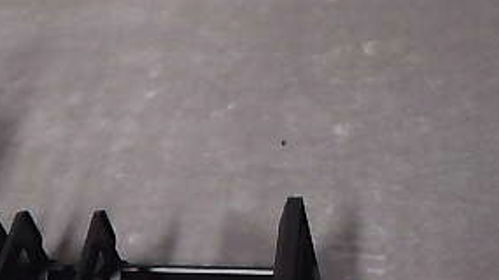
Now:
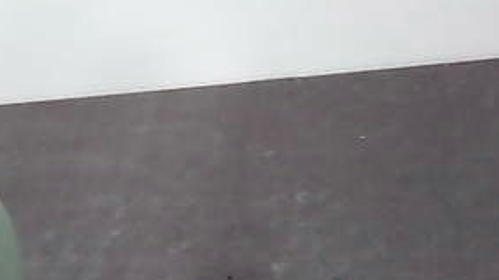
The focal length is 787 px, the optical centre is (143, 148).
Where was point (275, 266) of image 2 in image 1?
[339, 129]
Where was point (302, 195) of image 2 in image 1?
[371, 45]
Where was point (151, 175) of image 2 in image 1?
[192, 28]
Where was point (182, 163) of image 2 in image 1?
[228, 13]
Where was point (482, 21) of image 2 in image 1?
out of view
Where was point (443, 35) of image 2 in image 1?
out of view
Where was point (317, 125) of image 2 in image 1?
out of view
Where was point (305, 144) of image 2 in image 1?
out of view
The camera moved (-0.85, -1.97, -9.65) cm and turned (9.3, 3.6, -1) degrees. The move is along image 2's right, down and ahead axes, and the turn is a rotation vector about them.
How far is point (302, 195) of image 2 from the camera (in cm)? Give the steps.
In image 1: (371, 45)
Lens distortion: small
Without the rotation = (371, 45) rotated by (-9.3, -3.6, 1) degrees = (317, 177)
Disparity in y = 177 - 195 = -18 px
Pixels from centre = 177 - 148 = 29 px
Depth = (focal length * move down - pixels from centre * move ahead) / disparity = (787 * (-1.97) - 29 * (-9.65)) / (-18) = (-1550.39 - (-279.85)) / (-18) = -1270.54 / (-18) = 70.6 cm
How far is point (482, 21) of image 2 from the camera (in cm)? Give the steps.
In image 1: out of view, so can't triangulate
Depth ~ 79.3 cm
